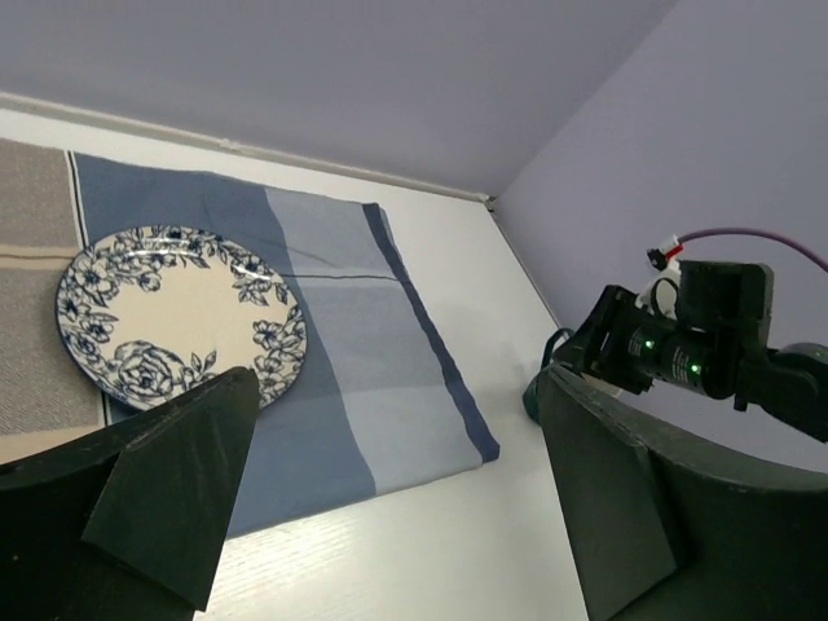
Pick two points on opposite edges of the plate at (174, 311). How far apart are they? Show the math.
Physical span ≈ 21.1 cm
Opposite edges: (59, 319), (302, 314)
Apparent span = √((302 - 59)² + (319 - 314)²) = 243 px
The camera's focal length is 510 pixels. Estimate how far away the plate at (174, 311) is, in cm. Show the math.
Distance from the camera = focal length × physical span / apparent span = 510 × 21.1 / 243 = 44.3 cm
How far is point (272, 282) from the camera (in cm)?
53.8
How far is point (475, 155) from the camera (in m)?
0.895
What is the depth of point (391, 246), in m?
0.719
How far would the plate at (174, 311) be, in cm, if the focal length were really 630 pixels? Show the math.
Distance from the camera = focal length × physical span / apparent span = 630 × 21.1 / 243 = 54.7 cm
